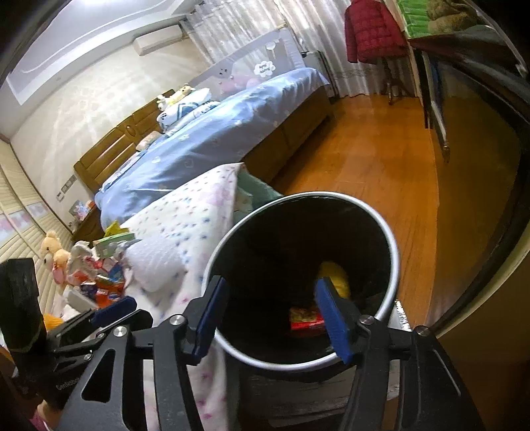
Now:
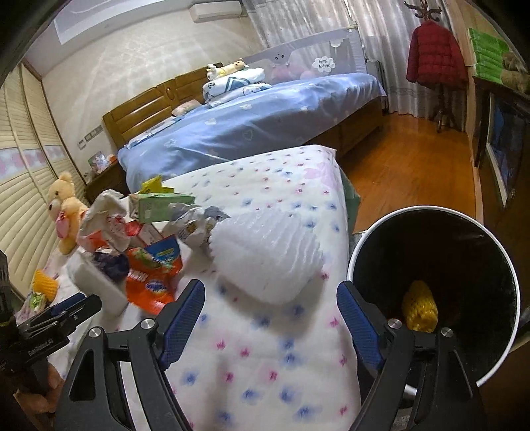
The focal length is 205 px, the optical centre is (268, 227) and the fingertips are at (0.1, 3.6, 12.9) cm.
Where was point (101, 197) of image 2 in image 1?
[74, 247]
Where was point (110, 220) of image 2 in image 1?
[83, 261]
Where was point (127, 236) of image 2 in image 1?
[95, 269]
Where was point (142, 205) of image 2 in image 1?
[100, 247]
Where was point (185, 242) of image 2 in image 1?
[124, 265]
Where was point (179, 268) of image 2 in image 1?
[124, 282]
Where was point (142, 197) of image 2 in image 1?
[100, 241]
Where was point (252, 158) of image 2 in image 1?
[175, 191]
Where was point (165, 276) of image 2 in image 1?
[117, 289]
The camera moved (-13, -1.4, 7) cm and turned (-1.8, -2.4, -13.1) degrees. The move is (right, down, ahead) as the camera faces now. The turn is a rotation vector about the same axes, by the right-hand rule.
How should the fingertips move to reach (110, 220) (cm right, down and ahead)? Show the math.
Match in image 1: (83, 261)
Lens distortion: too large to triangulate
Depth by eye ≈ 17.0 cm
Right of the camera ≈ -17.0 cm
Down from the camera ≈ -0.7 cm
From the fingertips = (right, down, depth) − fingertips = (-17.0, -0.7, 17.0) − (0.1, 3.6, 12.9) = (-17.1, -4.3, 4.1) cm
Would closing now pinch that exact spot? no
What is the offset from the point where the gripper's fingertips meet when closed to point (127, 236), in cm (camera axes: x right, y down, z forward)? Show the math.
Match in image 1: (95, 269)
Lens distortion: too large to triangulate
Depth by eye ≈ 18.1 cm
Right of the camera ≈ -15.2 cm
Down from the camera ≈ 1.0 cm
From the fingertips = (right, down, depth) − fingertips = (-15.2, 1.0, 18.1) − (0.1, 3.6, 12.9) = (-15.3, -2.6, 5.2) cm
Would closing now pinch that exact spot? no
